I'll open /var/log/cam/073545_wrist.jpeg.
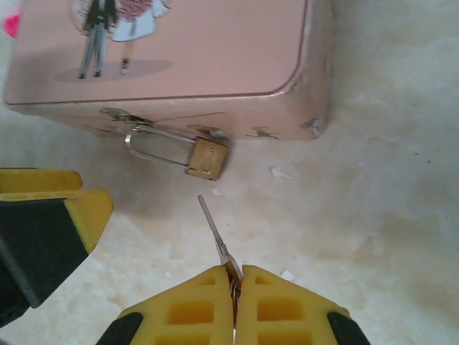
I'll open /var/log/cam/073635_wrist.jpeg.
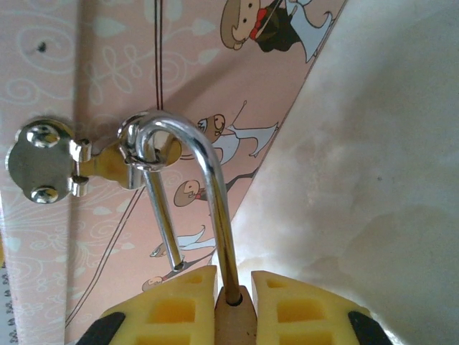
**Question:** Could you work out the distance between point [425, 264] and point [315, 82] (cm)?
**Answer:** 6.2 cm

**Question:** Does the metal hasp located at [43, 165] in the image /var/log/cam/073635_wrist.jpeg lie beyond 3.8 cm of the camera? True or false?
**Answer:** true

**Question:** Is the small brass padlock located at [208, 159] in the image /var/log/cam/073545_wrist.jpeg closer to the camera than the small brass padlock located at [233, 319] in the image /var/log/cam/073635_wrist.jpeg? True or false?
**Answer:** false

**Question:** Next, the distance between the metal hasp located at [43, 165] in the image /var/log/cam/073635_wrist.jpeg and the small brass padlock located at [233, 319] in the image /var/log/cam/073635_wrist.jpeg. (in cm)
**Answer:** 6.8 cm

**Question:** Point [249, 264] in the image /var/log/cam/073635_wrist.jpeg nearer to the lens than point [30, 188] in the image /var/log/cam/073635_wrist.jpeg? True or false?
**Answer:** false

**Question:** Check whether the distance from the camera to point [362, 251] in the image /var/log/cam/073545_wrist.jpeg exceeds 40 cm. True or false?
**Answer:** false

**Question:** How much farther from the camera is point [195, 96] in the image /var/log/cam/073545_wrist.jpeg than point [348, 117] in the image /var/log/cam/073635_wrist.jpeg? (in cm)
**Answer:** 5.8 cm

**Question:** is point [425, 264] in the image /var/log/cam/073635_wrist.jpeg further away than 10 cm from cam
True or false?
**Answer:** false

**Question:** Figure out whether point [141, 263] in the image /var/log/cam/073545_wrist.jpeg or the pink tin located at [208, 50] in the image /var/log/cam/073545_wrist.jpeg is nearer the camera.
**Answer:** the pink tin located at [208, 50] in the image /var/log/cam/073545_wrist.jpeg

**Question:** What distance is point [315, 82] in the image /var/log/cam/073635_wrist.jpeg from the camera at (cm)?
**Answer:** 9.4 cm

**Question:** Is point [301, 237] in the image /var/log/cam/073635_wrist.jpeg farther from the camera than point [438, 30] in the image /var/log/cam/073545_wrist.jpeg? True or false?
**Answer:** false

